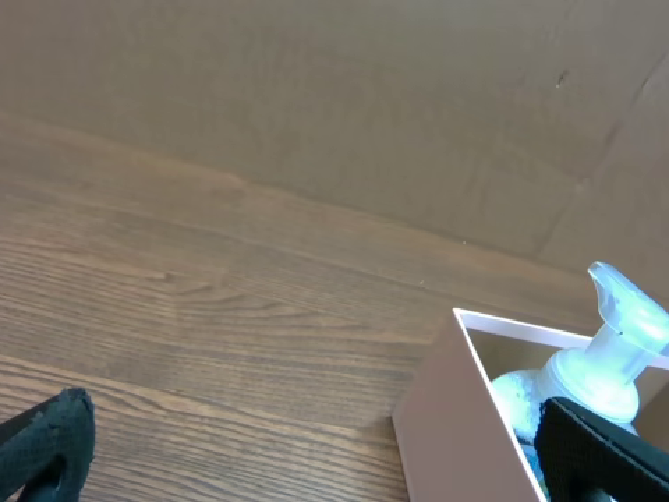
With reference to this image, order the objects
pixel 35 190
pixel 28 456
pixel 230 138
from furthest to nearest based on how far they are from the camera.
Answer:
pixel 230 138
pixel 35 190
pixel 28 456

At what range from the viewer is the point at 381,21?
1.669 feet

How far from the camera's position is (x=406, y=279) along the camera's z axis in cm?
50.7

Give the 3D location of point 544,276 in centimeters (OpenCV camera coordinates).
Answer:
(29.0, 3.6, 63.5)

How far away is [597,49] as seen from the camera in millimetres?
527

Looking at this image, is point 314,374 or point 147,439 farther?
point 314,374

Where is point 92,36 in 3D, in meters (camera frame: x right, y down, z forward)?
(-0.280, -0.247, 0.511)

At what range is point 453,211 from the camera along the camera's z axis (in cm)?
63.0

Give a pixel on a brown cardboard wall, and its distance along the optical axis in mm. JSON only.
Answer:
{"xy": [289, 96], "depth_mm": 549}

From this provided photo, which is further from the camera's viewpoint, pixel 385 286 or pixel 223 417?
pixel 385 286

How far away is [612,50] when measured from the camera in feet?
1.733

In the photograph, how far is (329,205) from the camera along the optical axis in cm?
61.4

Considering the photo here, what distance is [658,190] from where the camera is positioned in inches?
24.29

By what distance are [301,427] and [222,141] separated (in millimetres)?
399

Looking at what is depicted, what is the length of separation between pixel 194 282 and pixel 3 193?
0.205 metres

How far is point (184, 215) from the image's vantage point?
18.70 inches

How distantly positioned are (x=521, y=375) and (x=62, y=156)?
1.672 ft

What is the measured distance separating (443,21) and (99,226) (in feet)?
1.394
